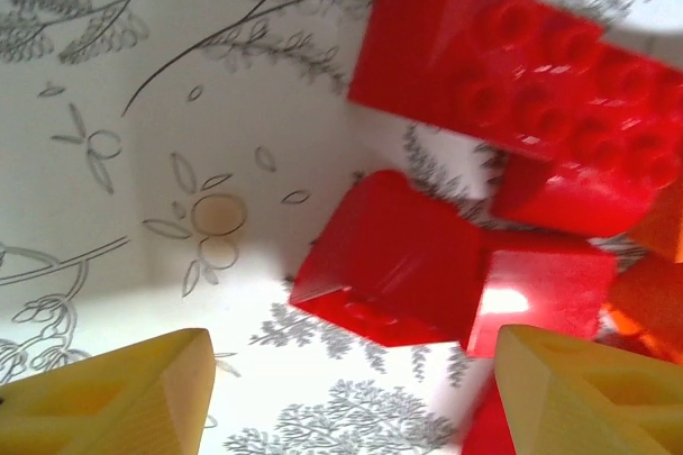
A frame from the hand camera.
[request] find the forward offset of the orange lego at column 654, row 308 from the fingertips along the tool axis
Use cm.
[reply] 2.5cm.
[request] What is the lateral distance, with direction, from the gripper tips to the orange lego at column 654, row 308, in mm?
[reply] Right: 84mm.
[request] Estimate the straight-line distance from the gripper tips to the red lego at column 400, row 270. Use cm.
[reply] 1.9cm.
